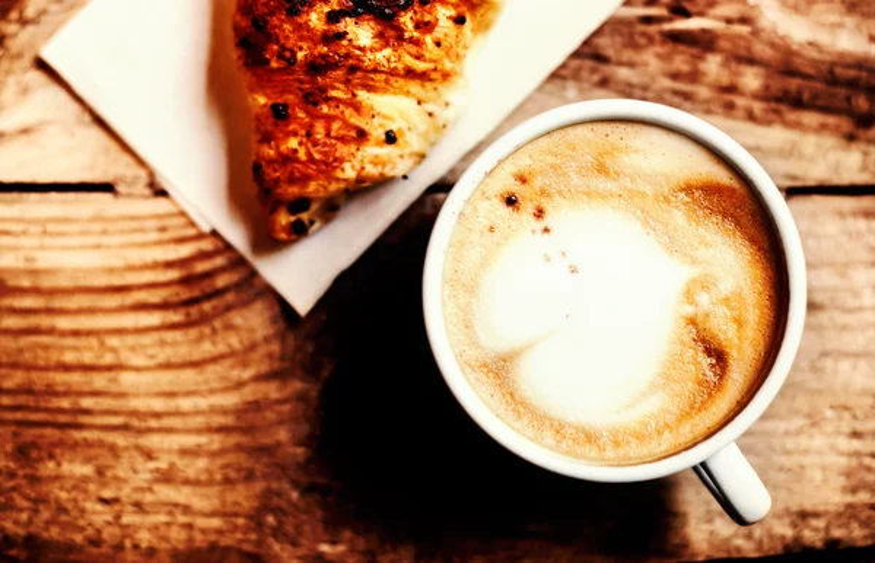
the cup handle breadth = 1.2cm
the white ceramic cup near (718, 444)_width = 9.5cm
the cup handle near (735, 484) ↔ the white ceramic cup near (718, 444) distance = 1.5cm
